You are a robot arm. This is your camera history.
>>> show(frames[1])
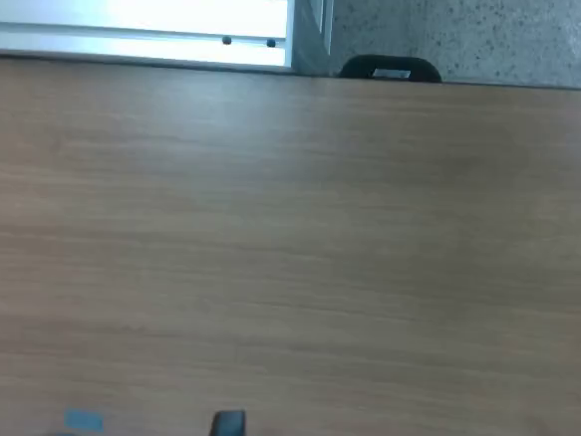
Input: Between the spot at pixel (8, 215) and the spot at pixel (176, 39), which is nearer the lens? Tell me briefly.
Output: The spot at pixel (176, 39), it seems.
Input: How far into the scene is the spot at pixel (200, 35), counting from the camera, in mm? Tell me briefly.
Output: Approximately 422 mm.
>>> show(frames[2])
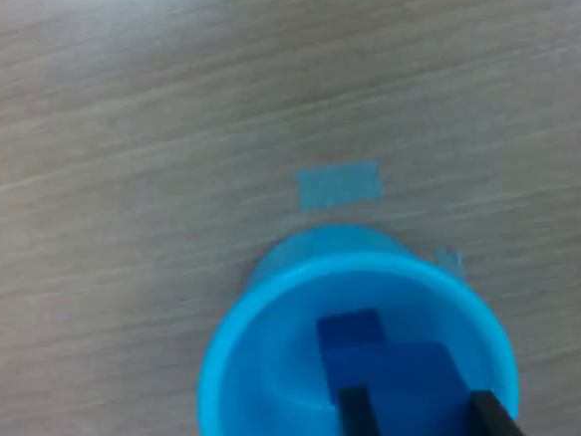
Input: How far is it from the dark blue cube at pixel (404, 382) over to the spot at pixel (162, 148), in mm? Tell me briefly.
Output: About 140 mm, straight-line.
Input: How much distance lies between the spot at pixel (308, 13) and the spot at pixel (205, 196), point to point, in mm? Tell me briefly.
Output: Roughly 83 mm in a straight line.
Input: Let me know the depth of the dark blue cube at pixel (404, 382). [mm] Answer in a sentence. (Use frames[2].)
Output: Its depth is about 153 mm.
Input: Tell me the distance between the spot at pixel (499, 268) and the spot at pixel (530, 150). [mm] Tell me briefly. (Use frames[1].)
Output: Straight line: 92 mm.
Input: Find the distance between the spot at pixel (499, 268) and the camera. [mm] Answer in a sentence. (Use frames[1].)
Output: It's roughly 472 mm from the lens.
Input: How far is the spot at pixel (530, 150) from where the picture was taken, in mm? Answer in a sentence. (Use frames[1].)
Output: I'd say 455 mm.
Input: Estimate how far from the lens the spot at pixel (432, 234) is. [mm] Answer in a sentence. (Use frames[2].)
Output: The camera is 255 mm from the spot at pixel (432, 234).
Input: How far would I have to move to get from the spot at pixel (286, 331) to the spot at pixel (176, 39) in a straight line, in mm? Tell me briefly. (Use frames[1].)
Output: roughly 241 mm
